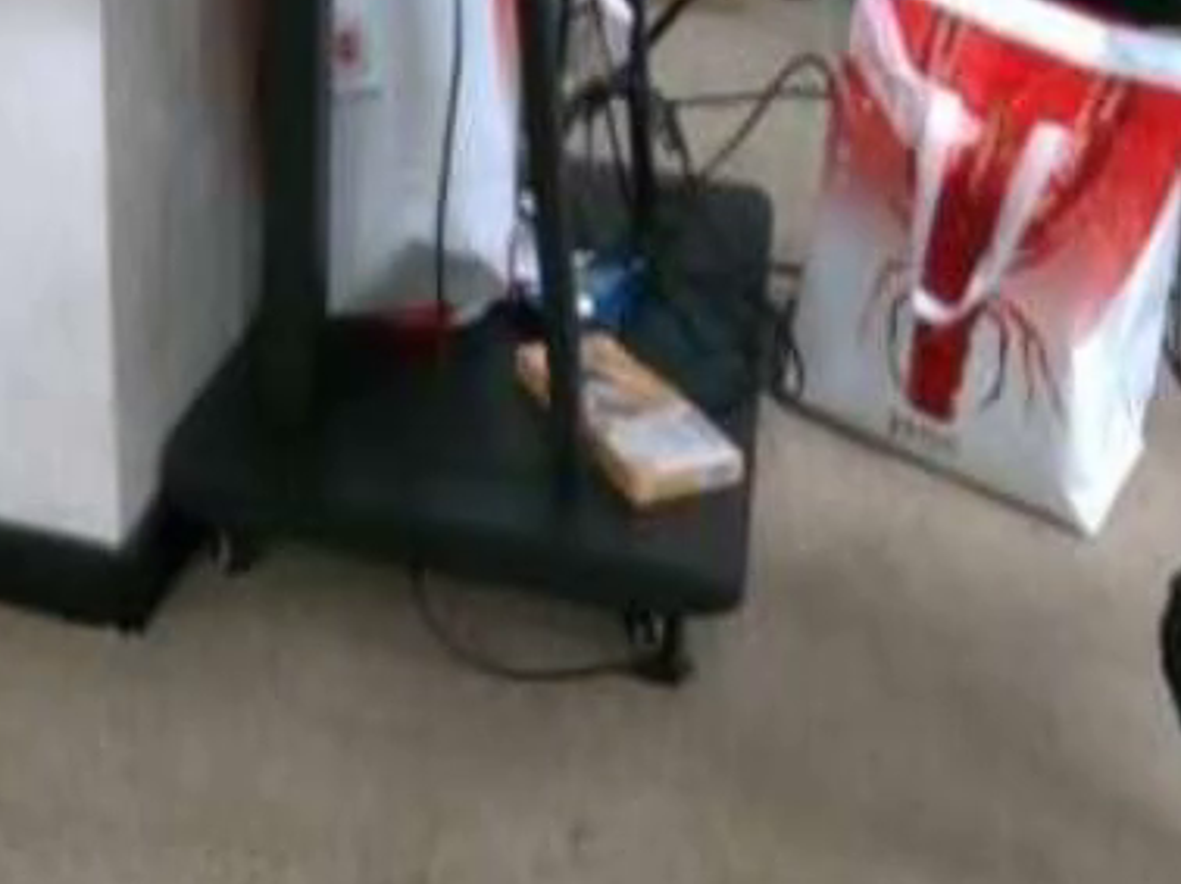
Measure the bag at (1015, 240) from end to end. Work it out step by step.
Physical size: about 28.5 cm
Edges: (820, 202), (1176, 273)
Size in pixels = sqrt((1176 - 820)^2 + (273 - 202)^2) = 363 px
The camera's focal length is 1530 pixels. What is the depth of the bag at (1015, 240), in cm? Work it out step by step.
Depth = focal length * physical size / size in pixels = 1530 * 28.5 / 363 = 120.1 cm
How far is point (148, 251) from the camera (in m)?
1.03
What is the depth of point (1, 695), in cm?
100.5
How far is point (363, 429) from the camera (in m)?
1.14
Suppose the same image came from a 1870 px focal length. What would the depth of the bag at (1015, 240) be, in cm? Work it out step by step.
Depth = focal length * physical size / size in pixels = 1870 * 28.5 / 363 = 146.8 cm
